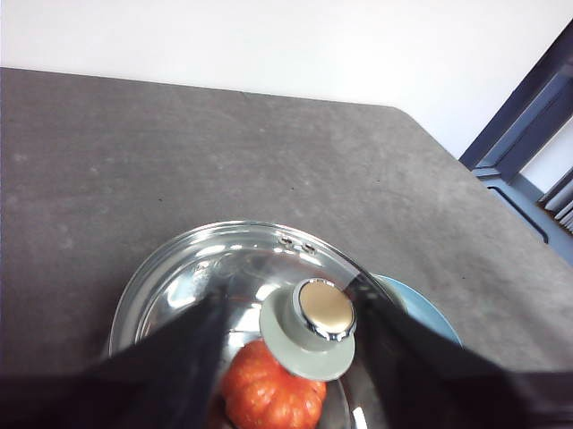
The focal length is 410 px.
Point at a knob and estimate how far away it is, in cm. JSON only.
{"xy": [318, 322], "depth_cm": 24.7}
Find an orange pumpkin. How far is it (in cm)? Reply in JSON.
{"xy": [269, 393], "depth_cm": 29.6}
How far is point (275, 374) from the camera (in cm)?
30.8
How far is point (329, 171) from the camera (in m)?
0.770
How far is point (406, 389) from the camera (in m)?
0.090
